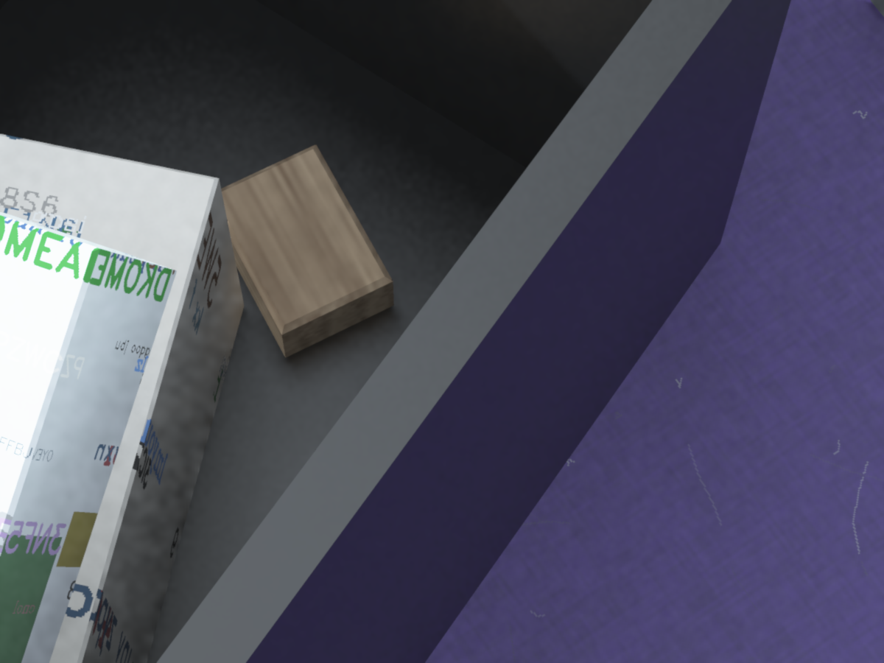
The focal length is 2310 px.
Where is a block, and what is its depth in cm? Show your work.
Pixel: (303, 251)
Edges: (259, 171), (344, 328)
Apparent size = sqrt((344 - 259)^2 + (328 - 171)^2) = 179 px
Actual size ≈ 4.4 cm
Depth = focal length * actual size / apparent size = 2310 * 4.4 / 179 = 56.8 cm
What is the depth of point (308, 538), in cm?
37.3
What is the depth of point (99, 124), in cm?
58.6
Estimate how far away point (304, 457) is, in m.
0.554
